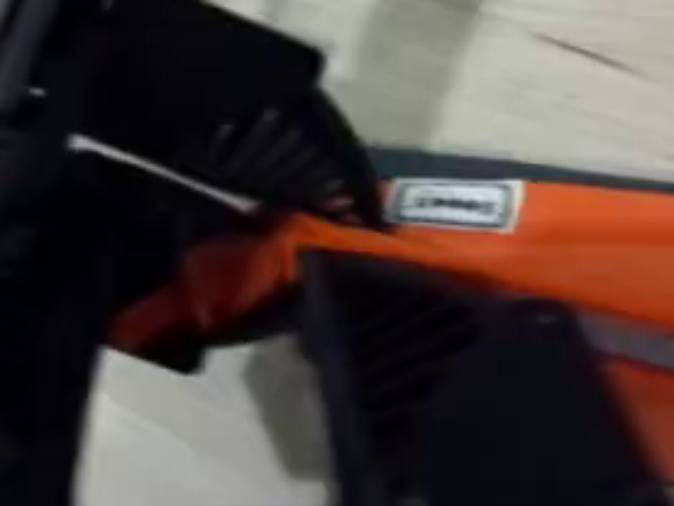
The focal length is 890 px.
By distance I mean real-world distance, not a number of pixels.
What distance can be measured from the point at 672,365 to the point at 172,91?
15.2 centimetres

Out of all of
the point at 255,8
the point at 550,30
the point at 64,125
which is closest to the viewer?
the point at 64,125

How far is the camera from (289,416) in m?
0.326

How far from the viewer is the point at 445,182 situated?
274 mm

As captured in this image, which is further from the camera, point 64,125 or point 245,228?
point 245,228

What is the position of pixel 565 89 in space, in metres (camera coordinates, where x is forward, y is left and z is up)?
(0.309, -0.074, 0.055)

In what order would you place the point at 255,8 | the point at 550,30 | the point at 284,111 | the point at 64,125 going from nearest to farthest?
the point at 64,125
the point at 284,111
the point at 550,30
the point at 255,8

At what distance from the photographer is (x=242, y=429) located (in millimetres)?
329

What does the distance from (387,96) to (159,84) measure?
0.130m

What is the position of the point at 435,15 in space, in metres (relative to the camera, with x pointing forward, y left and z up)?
(0.319, -0.034, 0.084)

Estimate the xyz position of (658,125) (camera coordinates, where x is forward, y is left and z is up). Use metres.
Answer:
(0.302, -0.101, 0.041)

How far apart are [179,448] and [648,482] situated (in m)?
0.237

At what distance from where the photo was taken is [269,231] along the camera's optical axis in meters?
0.233

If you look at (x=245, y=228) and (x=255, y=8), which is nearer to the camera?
(x=245, y=228)

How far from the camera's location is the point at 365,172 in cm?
24.2

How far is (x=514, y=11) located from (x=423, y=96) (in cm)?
4.1

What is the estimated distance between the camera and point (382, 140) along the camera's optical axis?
32.1cm

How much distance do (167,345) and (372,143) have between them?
13.4cm

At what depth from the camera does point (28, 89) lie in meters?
0.179

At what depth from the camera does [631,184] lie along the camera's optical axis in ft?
0.993

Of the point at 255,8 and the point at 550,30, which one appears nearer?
the point at 550,30

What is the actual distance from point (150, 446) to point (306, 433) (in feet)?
0.200

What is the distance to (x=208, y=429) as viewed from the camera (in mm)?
332
